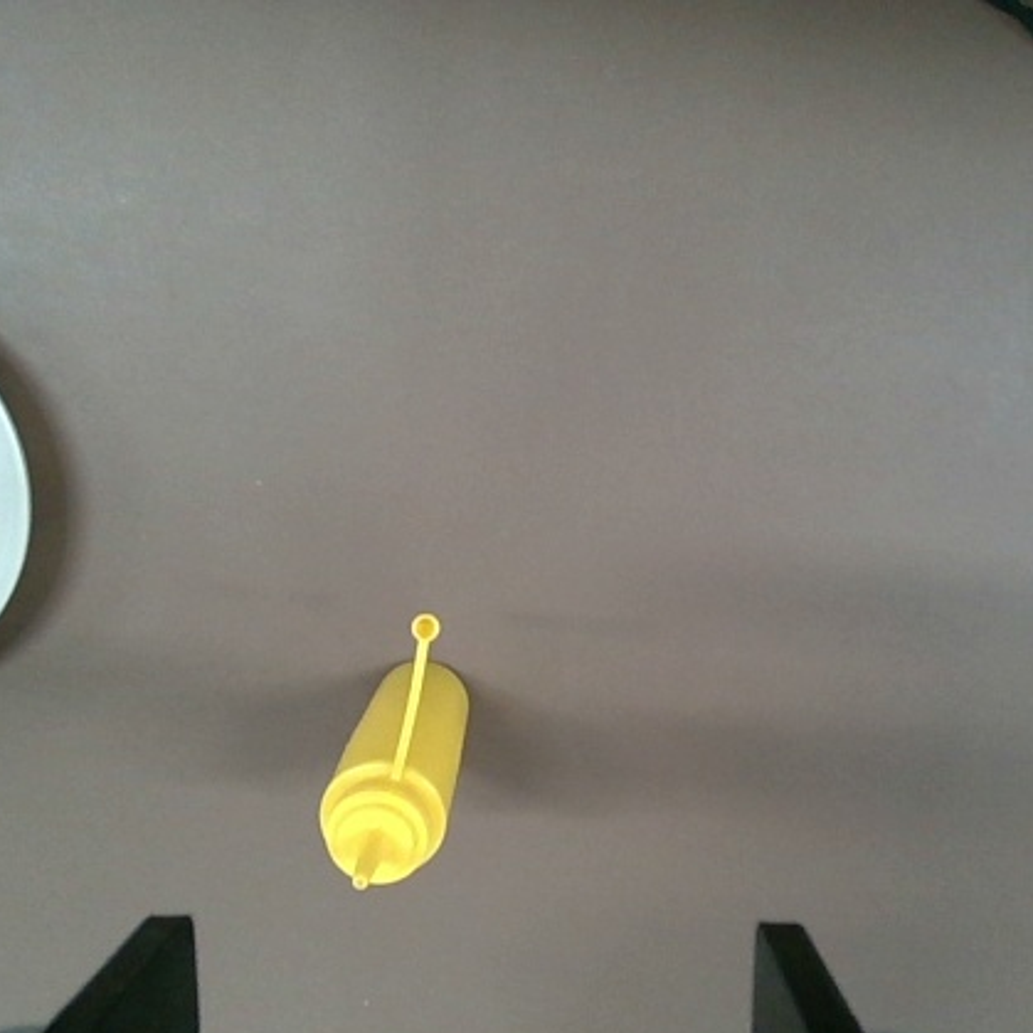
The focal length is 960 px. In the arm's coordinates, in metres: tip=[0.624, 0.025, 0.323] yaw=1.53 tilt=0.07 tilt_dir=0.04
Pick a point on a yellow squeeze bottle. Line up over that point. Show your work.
Yellow squeeze bottle: pixel (388, 795)
Going straight down, the gripper lands at: (514, 595)
Offset right in the picture ~ -0.043 m
Offset up in the picture ~ -0.044 m
Picture right, in the arm's axes = (cos(yaw), sin(yaw)) = (cos(1.53), sin(1.53)) = (0.041, 0.999)
Picture up, in the arm's axes = (-sin(yaw), cos(yaw)) = (-0.999, 0.041)
Move = offset right * picture right + offset up * picture up = -0.043 * (0.041, 0.999) + (-0.044) * (-0.999, 0.041) = (0.042, -0.045) m
Target = tip + move = (0.624, 0.025) + (0.042, -0.045) = (0.666, -0.020) m
Length of the move = sqrt(0.042**2 + (-0.045)**2) = 0.062 m
Lined up before the move (within 0.02 m)? 0.062 >= 0.02, so no
